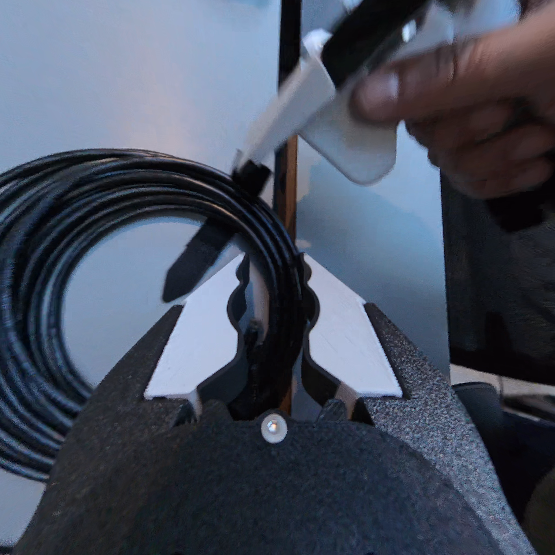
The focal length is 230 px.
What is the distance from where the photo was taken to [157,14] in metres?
0.19

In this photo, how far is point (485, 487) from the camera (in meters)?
0.05

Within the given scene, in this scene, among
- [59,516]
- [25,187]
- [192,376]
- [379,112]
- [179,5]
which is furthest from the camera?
[179,5]

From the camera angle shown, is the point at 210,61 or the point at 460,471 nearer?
the point at 460,471

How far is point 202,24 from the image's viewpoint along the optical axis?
0.20 meters

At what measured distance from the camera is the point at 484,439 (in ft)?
1.04

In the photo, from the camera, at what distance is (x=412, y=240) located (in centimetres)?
23.4

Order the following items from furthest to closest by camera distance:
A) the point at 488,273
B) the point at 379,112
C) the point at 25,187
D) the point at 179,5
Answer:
the point at 488,273, the point at 179,5, the point at 25,187, the point at 379,112

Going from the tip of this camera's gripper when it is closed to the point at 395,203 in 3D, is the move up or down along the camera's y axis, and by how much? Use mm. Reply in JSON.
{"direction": "up", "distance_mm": 60}

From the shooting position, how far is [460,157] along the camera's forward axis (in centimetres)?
11.9

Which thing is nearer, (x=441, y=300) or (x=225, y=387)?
(x=225, y=387)

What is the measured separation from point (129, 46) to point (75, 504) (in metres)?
0.27

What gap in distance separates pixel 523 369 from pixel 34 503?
1.942ft

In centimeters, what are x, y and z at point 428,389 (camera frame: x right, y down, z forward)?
(4.1, 3.0, 6.3)

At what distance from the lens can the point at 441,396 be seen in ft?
0.20

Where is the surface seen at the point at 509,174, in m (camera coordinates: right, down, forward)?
(0.115, -0.051, 0.115)

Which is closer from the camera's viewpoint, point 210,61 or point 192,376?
point 192,376

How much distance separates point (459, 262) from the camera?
1.606ft

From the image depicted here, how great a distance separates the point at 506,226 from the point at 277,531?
19.6 cm

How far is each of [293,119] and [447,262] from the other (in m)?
0.55

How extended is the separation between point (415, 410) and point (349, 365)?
0.061 ft

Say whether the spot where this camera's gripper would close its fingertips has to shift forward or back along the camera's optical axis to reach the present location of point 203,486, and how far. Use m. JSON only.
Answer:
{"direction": "back", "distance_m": 0.110}

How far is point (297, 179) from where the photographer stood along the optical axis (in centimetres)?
20.6

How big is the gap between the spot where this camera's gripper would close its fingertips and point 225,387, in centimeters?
9.7

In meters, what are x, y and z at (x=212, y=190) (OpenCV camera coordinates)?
(-0.046, -0.061, 0.164)

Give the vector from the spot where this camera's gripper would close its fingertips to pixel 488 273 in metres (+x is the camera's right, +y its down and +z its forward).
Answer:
(0.394, 0.007, 0.283)

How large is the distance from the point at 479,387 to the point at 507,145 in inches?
14.53
